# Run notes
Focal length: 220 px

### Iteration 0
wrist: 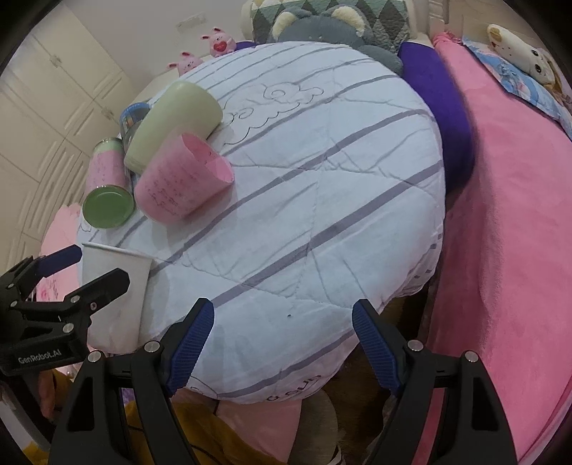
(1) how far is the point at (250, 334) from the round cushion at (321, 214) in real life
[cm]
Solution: around 9 cm
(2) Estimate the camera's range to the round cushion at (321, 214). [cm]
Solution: around 15 cm
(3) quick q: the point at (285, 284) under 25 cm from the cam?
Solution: yes
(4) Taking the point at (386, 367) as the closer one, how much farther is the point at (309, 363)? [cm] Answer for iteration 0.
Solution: around 6 cm

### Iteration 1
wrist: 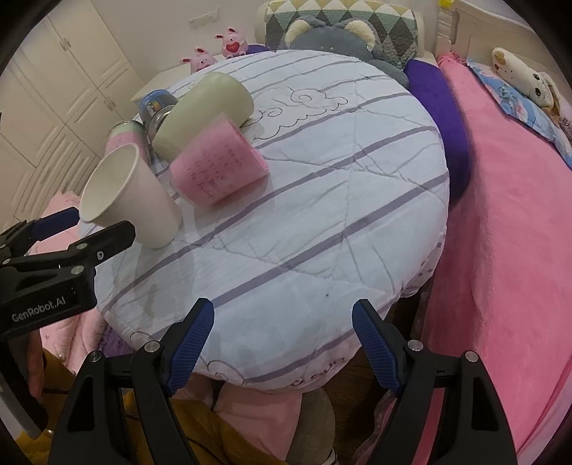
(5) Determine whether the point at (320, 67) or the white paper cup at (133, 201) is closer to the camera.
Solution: the white paper cup at (133, 201)
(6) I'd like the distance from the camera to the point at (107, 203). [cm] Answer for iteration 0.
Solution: around 18 cm
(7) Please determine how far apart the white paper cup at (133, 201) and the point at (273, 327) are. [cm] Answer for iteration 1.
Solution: around 13 cm
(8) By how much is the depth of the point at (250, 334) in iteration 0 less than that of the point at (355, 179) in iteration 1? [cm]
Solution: 4 cm
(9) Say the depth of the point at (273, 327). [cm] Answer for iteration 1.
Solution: around 14 cm
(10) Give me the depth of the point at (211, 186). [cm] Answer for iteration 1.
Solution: around 16 cm
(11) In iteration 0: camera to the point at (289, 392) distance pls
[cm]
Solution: around 14 cm
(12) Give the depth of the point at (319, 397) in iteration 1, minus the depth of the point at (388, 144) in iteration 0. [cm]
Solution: 18 cm
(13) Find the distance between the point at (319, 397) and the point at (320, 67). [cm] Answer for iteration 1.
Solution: around 57 cm
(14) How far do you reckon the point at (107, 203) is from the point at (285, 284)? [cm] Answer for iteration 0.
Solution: around 21 cm
